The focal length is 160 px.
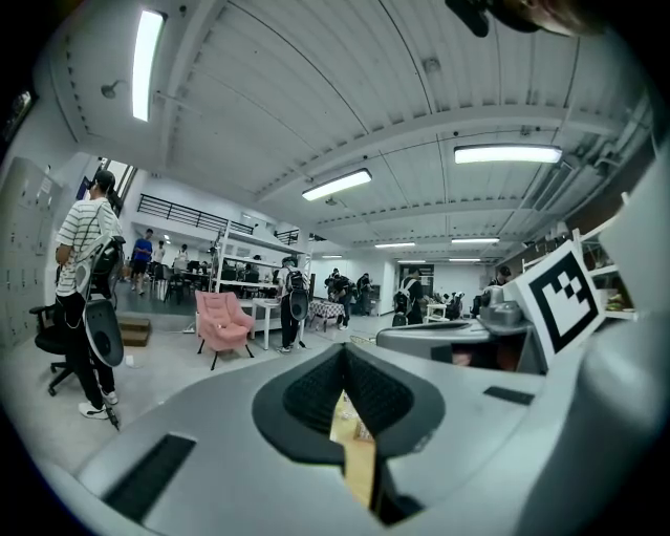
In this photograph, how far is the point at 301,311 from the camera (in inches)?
95.53

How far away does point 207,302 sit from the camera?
1.85 metres

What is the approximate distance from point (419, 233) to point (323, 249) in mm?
3334

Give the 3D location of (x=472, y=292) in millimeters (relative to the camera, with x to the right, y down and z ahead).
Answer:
(5024, 905, 4675)

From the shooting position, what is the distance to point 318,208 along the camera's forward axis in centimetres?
353.5

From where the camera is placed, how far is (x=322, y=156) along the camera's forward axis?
1908mm

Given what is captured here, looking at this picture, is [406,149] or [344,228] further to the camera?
[344,228]

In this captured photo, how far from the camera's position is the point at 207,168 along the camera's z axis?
2.10 m

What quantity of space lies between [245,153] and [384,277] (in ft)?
16.27

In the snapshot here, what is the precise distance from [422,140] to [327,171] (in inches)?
56.17

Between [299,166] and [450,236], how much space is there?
4406 mm

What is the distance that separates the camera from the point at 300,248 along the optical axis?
13.488 feet

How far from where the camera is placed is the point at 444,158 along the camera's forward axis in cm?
158.7

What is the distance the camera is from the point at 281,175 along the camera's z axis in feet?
7.96

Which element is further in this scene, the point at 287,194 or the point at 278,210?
the point at 278,210

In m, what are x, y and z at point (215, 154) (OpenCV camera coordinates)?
(-1.875, -1.759, 1.806)

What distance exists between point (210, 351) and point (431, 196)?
438.7 cm

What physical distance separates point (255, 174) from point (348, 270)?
4.14 meters

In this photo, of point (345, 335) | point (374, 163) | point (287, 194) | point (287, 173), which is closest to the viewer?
point (374, 163)

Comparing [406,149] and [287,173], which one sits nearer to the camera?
[406,149]

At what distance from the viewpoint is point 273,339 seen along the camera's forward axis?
2.71 metres

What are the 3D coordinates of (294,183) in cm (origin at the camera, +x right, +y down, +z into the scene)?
(-67.3, -139.0, 236.3)

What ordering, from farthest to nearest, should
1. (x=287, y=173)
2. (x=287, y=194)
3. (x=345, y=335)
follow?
1. (x=345, y=335)
2. (x=287, y=194)
3. (x=287, y=173)
